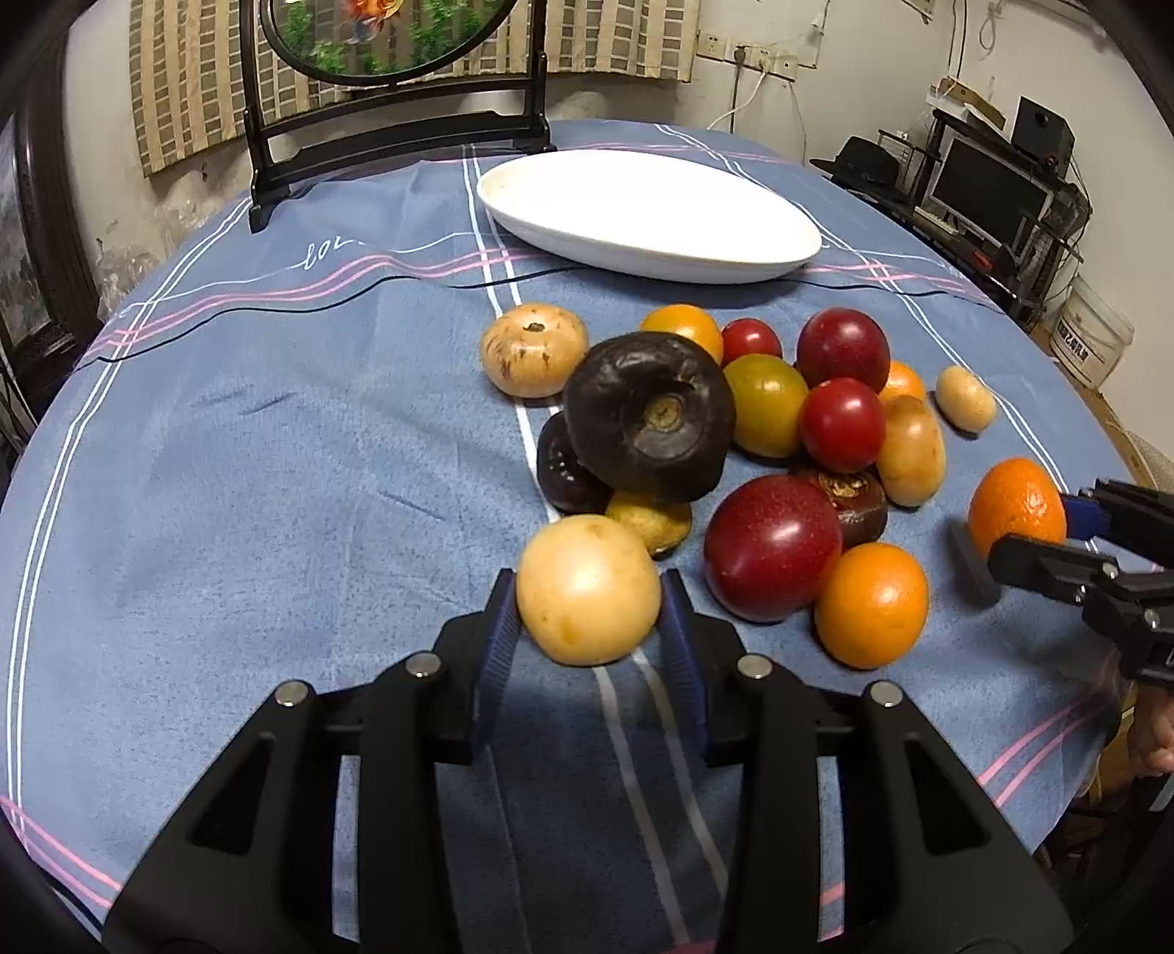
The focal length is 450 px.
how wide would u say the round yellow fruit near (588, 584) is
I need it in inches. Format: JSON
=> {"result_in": 1.4}
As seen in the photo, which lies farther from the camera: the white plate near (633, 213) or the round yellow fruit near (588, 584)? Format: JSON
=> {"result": "white plate"}
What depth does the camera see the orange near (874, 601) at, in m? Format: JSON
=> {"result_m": 0.102}
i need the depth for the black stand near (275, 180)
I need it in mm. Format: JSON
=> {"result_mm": 351}
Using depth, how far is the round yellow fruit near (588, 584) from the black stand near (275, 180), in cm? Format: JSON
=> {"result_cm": 56.9}
